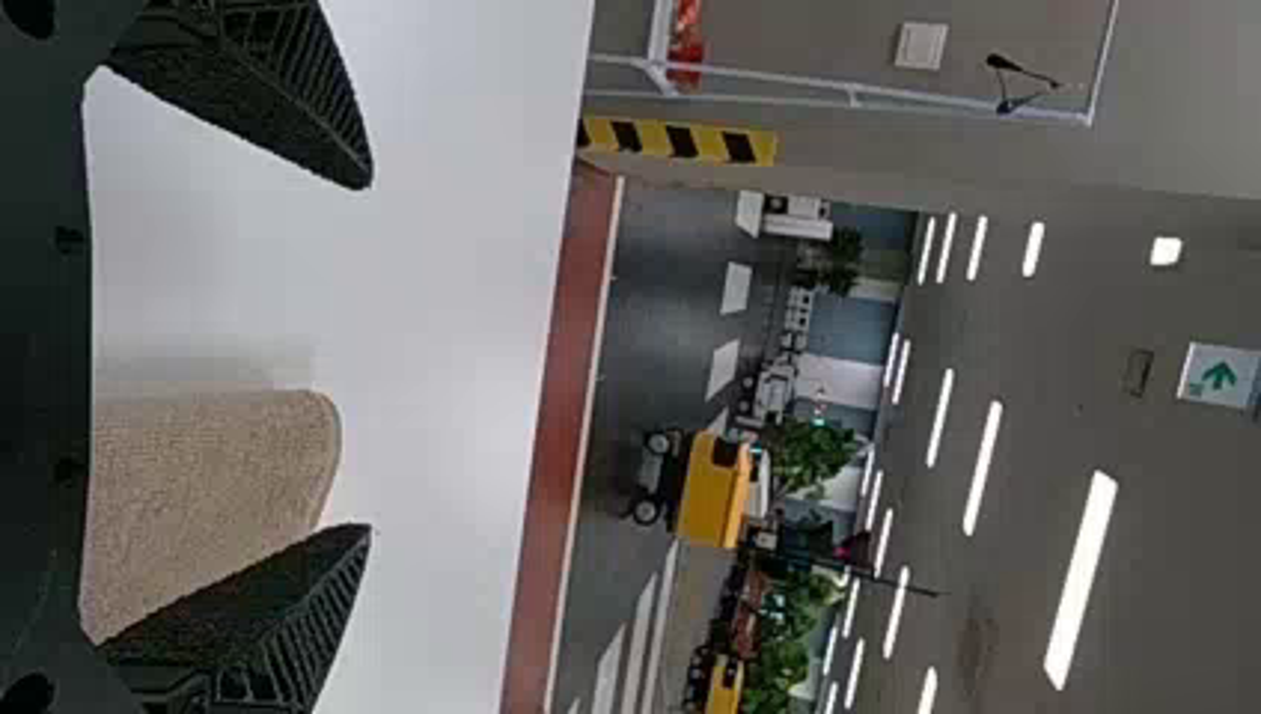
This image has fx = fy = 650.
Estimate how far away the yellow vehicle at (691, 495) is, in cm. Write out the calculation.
Actual size ≈ 73.5 cm
Edge pixels: (682, 537), (705, 432)
Size in pixels = √((705 - 682)² + (537 - 432)²) = 107 px
Depth = focal length · actual size / size in pixels = 650 · 73.5 / 107 = 446.5 cm
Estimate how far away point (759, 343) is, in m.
10.564
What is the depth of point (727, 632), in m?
10.945
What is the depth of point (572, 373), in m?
3.229
